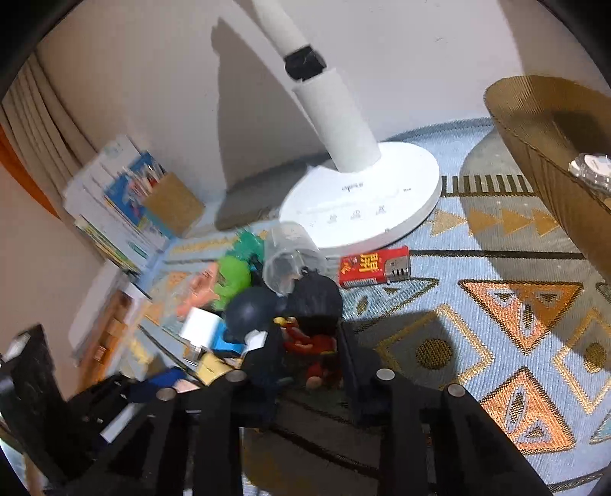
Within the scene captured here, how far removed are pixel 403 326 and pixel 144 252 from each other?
0.57m

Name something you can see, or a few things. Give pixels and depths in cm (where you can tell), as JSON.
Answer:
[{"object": "woven basket", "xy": [554, 153]}, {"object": "red lighter", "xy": [374, 267], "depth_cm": 14.3}, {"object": "clear cup", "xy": [290, 260]}]

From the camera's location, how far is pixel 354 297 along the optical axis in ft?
0.49

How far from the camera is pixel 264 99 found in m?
0.25

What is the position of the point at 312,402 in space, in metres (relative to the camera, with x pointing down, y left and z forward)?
(0.074, -0.002, 0.118)

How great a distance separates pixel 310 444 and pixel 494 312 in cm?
12.0

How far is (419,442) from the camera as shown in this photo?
4.4cm

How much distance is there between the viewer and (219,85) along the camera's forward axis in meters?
0.25

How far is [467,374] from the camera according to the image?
0.281 feet

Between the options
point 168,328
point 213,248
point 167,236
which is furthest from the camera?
point 167,236

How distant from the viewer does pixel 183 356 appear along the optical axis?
0.20 metres

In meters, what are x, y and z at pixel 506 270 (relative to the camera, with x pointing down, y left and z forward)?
(0.000, -0.116, 0.101)

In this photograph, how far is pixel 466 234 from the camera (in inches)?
5.15

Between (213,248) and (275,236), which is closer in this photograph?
(275,236)

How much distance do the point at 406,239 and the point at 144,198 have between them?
0.50m

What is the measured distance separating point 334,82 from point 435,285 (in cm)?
17.8

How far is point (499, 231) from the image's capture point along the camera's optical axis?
11.6 cm

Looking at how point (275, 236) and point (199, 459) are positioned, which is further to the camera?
point (275, 236)
